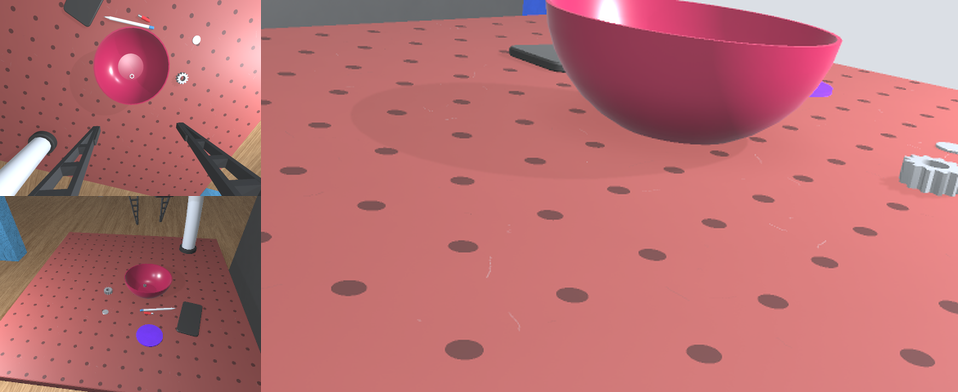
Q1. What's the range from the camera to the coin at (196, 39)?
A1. approximately 35.9 cm

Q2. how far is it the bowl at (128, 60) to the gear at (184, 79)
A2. approximately 18.4 cm

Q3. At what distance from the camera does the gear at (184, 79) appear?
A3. approximately 38.9 cm

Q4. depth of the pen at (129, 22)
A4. approximately 33.2 cm

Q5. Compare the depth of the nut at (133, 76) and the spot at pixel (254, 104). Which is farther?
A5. the spot at pixel (254, 104)

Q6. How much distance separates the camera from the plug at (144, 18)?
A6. approximately 33.0 cm

